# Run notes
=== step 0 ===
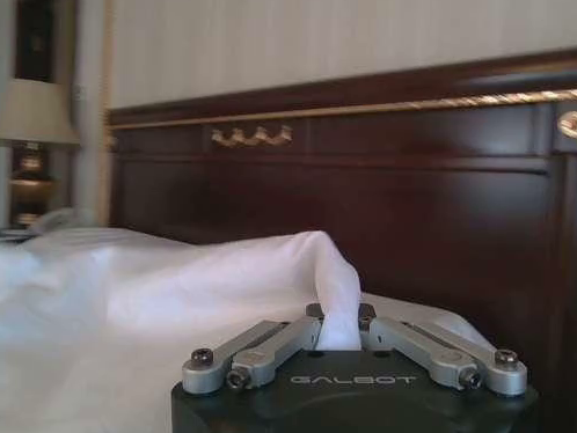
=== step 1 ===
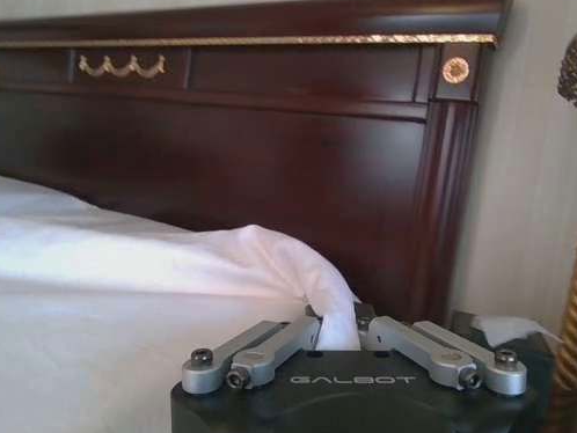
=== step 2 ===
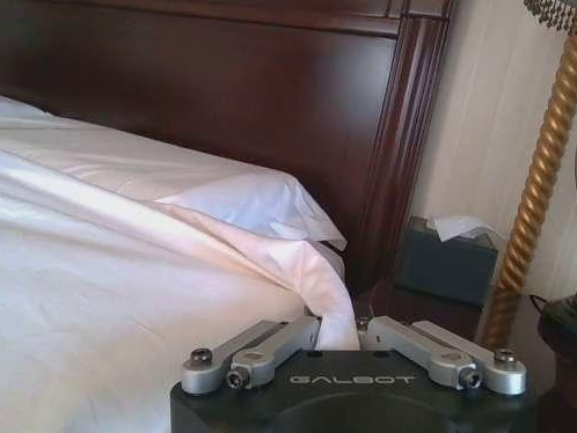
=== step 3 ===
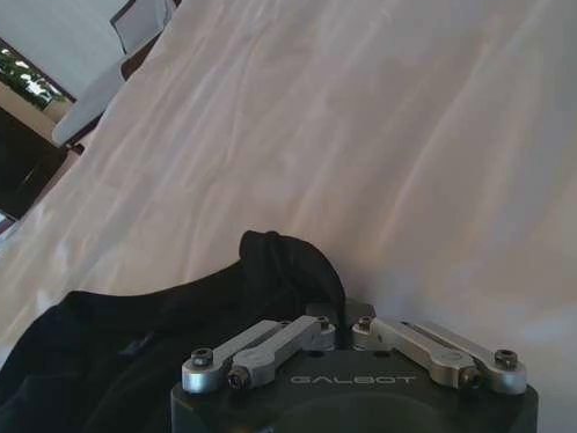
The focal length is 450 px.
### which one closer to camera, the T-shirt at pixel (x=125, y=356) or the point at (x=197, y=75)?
the T-shirt at pixel (x=125, y=356)

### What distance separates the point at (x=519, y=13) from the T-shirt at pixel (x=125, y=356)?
1.1 feet

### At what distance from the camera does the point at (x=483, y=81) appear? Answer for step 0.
2.9 feet

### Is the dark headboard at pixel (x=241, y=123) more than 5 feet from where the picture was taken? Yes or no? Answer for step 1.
no

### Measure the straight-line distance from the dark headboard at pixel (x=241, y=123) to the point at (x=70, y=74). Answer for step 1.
2.2 feet

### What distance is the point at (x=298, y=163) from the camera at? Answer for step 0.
4.2 feet

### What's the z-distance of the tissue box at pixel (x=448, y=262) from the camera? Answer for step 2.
1.9 feet

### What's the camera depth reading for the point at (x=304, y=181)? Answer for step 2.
3.1 feet

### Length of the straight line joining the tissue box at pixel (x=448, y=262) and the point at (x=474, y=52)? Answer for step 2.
1.4 feet

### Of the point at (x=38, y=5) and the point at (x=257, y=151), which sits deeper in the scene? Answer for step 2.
the point at (x=38, y=5)

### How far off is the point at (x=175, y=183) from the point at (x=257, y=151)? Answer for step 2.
1.3 feet

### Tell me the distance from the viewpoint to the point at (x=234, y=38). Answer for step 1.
3.3 feet

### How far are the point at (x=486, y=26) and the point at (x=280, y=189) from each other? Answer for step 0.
2.2 feet

